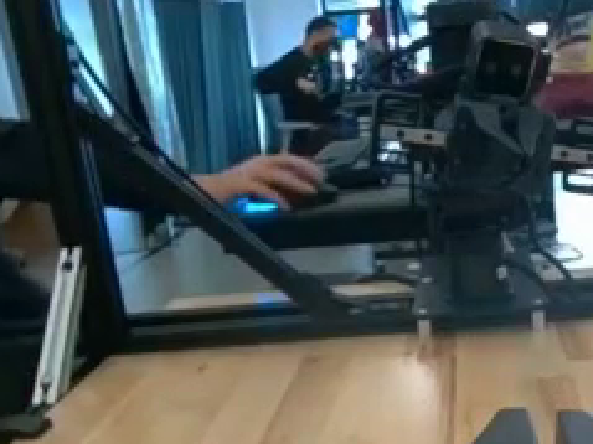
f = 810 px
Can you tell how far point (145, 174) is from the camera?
78.5 cm
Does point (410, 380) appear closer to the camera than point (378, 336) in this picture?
yes
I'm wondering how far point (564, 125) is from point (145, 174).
38.6 cm
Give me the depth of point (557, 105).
114.6 cm
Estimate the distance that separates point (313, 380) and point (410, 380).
8.3 cm
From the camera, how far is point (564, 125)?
59.2 cm
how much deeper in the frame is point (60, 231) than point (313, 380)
11.9 cm
